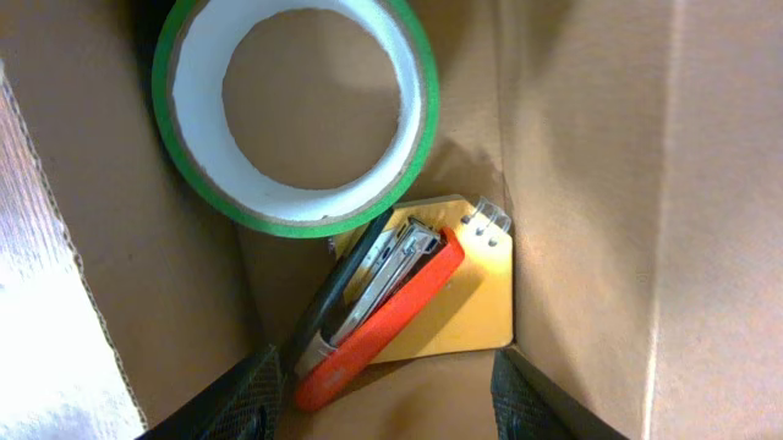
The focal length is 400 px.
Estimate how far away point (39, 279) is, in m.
0.185
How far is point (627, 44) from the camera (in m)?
0.098
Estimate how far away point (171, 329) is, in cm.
12.0
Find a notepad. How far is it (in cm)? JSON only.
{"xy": [463, 323], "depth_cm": 19.3}
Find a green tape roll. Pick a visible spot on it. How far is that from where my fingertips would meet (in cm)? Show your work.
Where the fingertips would meet: pixel (387, 364), depth ≈ 9.5 cm
Green tape roll: pixel (286, 212), depth ≈ 14.2 cm
Ahead = object depth - fingertip depth = 14.2 - 9.5 = 4.7 cm
Right of the fingertips ≈ -3.6 cm
Down from the fingertips ≈ -3.7 cm
Total distance = √(ahead² + right² + down²) = √(4.7² + (-3.6)² + (-3.7)²) = 7.0 cm
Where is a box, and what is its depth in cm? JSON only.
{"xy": [609, 128], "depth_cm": 11.0}
